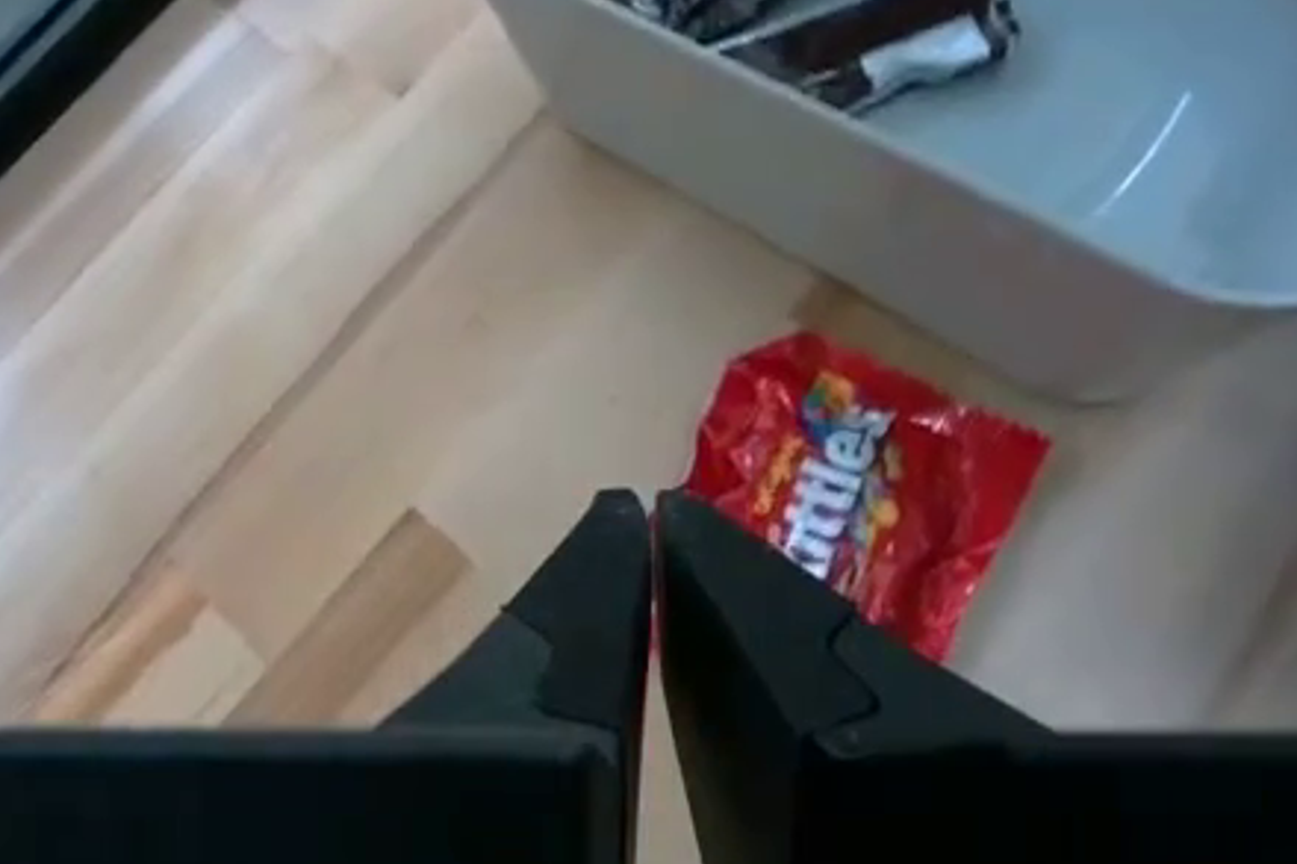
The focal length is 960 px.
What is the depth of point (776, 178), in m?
0.20
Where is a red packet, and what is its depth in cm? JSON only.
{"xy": [871, 473], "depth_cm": 21.6}
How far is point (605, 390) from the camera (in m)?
0.24
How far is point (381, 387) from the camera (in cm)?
25.3
